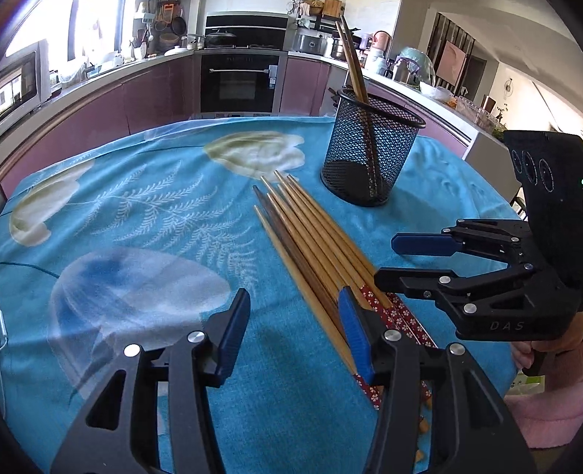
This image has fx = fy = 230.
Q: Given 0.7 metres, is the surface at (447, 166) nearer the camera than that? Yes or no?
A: Yes.
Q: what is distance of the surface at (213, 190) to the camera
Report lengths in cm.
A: 20.1 centimetres.
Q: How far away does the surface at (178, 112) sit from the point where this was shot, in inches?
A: 61.8 inches.
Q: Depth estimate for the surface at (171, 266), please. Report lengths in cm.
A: 14.2 centimetres.
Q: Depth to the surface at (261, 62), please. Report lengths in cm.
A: 169.0 centimetres.
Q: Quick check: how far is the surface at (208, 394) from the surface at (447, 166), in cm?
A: 49.7 centimetres.
